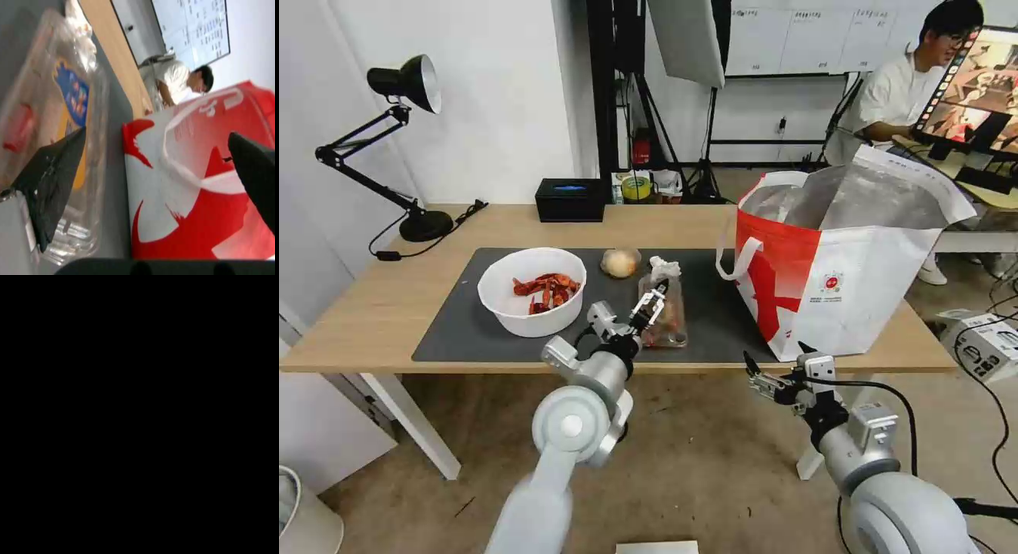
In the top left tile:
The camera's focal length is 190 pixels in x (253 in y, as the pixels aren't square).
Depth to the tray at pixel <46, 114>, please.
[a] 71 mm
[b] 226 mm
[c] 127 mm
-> b
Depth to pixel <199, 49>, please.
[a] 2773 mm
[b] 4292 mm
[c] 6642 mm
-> a
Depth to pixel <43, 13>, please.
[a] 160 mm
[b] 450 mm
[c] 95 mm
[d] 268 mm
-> d
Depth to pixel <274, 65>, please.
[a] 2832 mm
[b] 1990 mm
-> a
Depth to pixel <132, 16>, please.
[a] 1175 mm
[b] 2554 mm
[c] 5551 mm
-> b
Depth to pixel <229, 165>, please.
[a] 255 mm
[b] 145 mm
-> a
